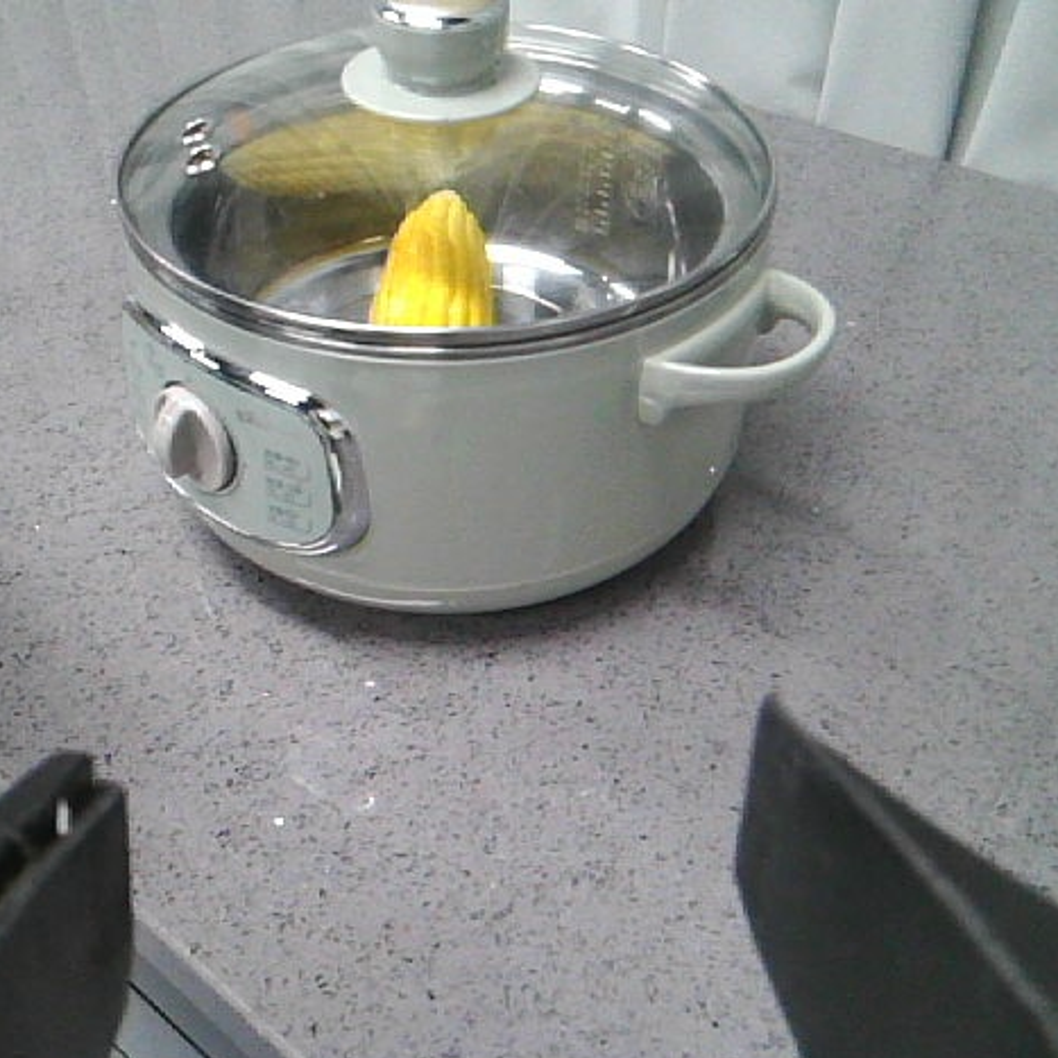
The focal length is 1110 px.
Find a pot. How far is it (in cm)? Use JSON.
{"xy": [495, 465], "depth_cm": 35.5}
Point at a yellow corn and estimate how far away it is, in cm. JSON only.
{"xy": [436, 284], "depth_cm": 42.9}
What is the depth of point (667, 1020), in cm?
32.0
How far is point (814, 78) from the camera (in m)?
0.71
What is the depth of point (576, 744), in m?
0.39
